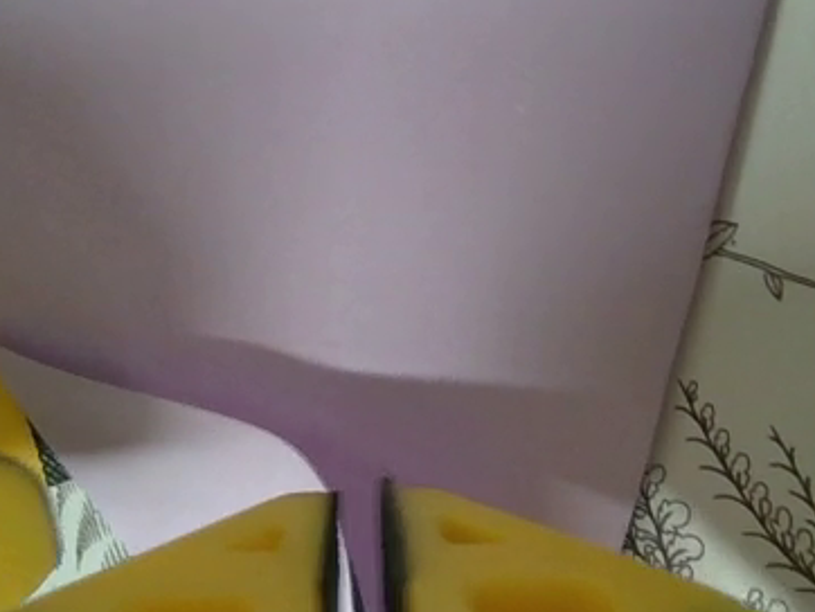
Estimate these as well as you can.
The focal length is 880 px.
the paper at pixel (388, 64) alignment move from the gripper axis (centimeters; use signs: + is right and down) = (0.3, -4.2)
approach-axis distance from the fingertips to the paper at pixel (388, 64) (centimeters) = 3.0
